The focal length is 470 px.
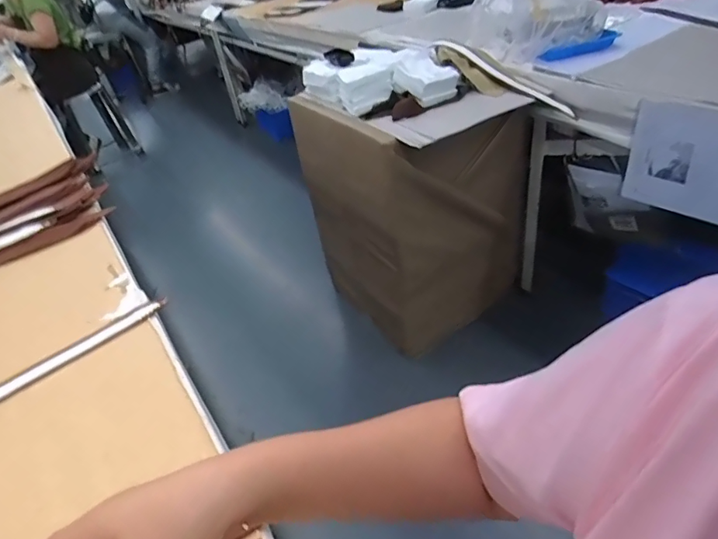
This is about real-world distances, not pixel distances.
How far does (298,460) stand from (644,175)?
101.4cm

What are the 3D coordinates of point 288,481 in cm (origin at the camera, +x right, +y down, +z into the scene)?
(-4.4, 13.3, 29.9)

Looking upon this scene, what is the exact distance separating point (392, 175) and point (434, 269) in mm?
347

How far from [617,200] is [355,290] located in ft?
2.591

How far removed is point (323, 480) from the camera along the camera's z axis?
310 millimetres

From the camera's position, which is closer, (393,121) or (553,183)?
(393,121)

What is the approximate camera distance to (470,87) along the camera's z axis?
3.765 ft

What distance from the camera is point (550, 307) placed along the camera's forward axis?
1.467 meters

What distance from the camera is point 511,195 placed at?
136.1cm

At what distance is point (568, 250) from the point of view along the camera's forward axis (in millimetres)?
1445

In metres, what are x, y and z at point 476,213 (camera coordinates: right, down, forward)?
(0.312, -0.149, 1.252)

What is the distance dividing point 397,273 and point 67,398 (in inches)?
34.33

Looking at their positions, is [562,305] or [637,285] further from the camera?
[562,305]

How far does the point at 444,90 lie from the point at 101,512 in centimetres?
107.8

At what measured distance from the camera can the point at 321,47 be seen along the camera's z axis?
1.974 m

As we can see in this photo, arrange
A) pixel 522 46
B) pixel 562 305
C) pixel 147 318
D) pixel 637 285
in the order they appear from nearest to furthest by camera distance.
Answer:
1. pixel 147 318
2. pixel 522 46
3. pixel 637 285
4. pixel 562 305

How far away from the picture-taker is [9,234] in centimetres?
86.2

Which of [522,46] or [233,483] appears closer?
[233,483]

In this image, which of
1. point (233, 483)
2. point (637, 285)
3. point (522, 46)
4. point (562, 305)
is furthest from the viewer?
point (562, 305)

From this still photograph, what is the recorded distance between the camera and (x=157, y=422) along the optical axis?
0.502 meters

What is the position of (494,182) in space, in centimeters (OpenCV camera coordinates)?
(37.7, -24.2, 131.4)

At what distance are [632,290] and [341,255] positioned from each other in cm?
84.9

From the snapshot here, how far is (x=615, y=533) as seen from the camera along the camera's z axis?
21.2cm
